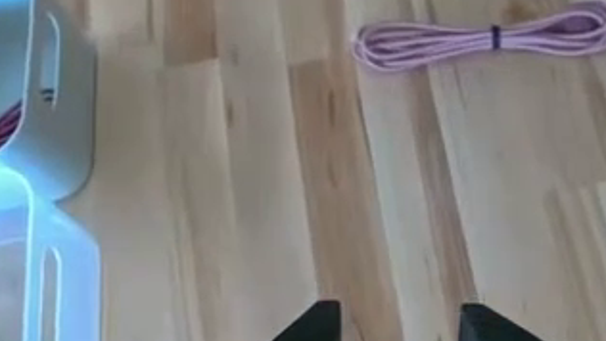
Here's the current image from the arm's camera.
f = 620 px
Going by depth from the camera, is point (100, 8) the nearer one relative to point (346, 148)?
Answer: No
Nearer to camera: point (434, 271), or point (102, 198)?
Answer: It looks like point (434, 271) is nearer.
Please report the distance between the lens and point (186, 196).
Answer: It's 0.398 m away.
